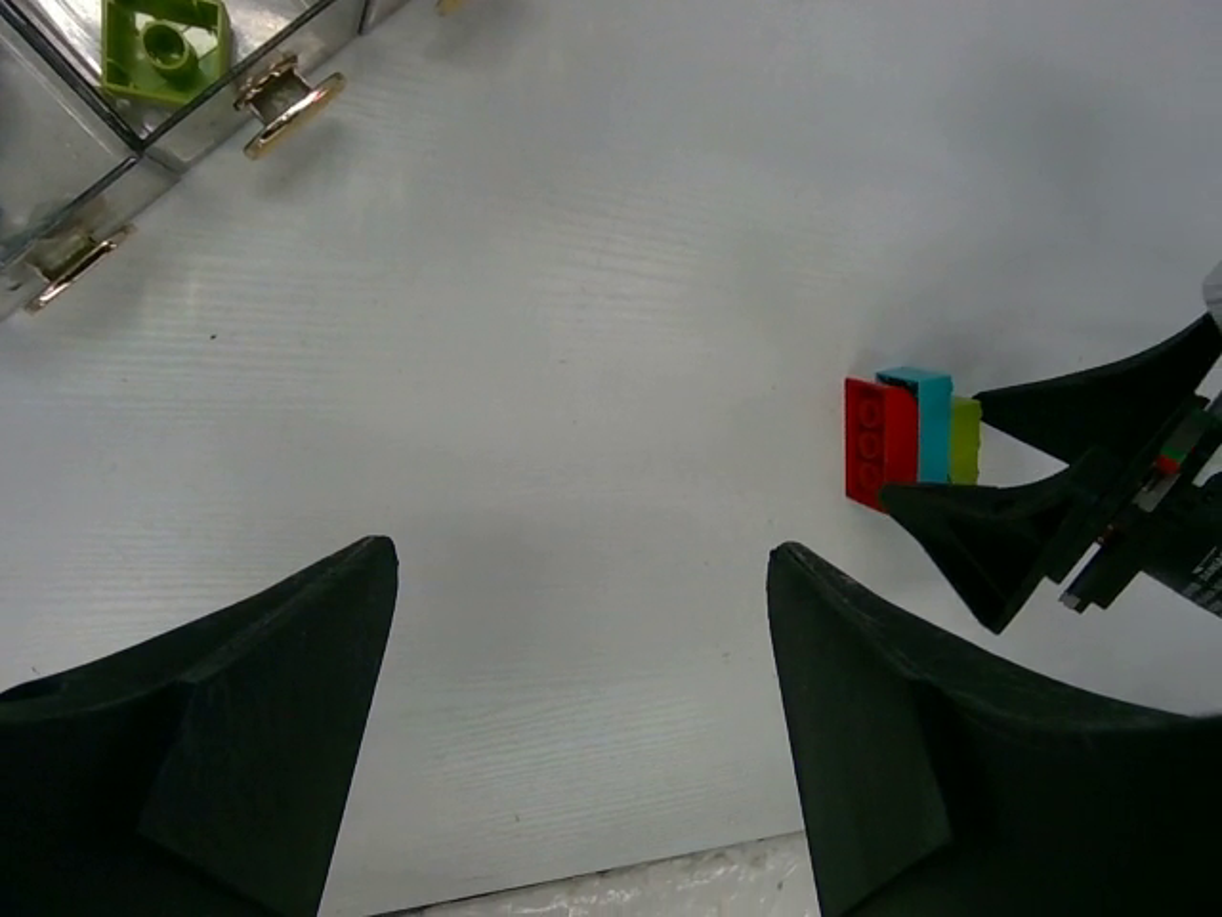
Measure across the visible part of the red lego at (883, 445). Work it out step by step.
True span ≈ 3.3 cm
Opposite edges: (846, 445), (917, 445)
Apparent span = 917 − 846 = 71 px
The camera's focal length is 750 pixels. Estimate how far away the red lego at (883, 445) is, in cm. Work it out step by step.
Depth = focal length × true span ÷ apparent span = 750 × 3.3 ÷ 71 = 34.9 cm
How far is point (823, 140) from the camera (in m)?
0.33
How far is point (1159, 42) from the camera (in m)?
0.39
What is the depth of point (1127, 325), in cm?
42.9
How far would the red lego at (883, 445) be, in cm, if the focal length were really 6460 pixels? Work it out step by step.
Depth = focal length × true span ÷ apparent span = 6460 × 3.3 ÷ 71 = 300.3 cm
